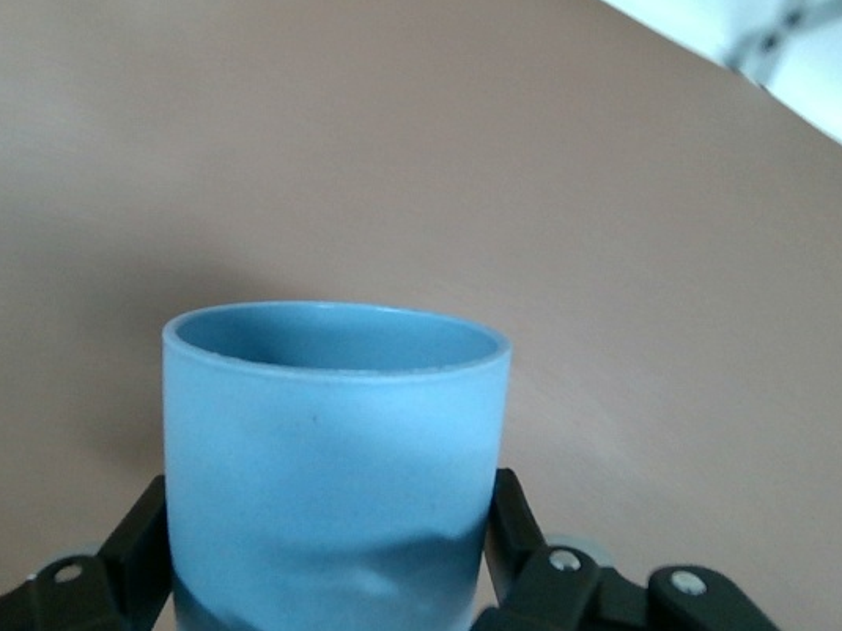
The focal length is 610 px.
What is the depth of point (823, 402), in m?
0.340
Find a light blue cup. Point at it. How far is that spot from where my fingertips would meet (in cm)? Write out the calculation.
Where the fingertips would meet: pixel (335, 491), depth ≈ 16.4 cm
Light blue cup: pixel (334, 428), depth ≈ 10.9 cm
Forward = object depth - fingertip depth = 10.9 - 16.4 = -5.5 cm
Right of the fingertips ≈ 0.3 cm
Down from the fingertips ≈ -3.1 cm
Straight-line distance = √(forward² + right² + down²) = √((-5.5)² + 0.3² + (-3.1)²) = 6.3 cm
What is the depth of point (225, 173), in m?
0.334
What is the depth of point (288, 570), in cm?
11.4
